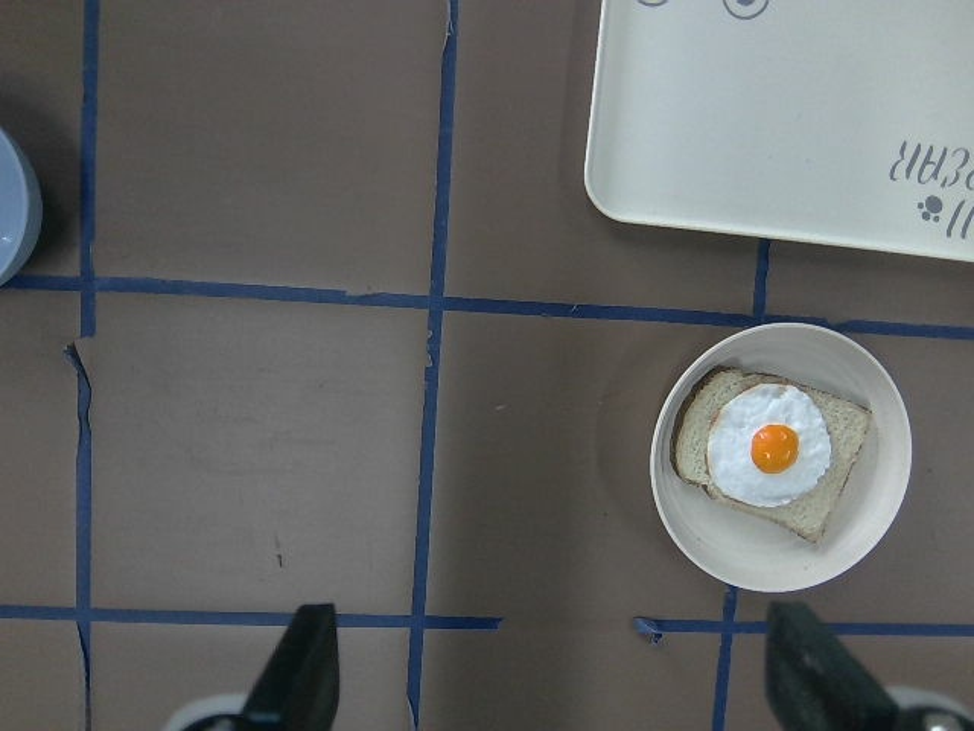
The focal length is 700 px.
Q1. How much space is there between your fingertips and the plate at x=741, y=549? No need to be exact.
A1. Estimated at 423 mm.

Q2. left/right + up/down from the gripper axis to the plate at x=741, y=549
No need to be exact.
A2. It's 178 mm right and 120 mm down in the gripper's frame.

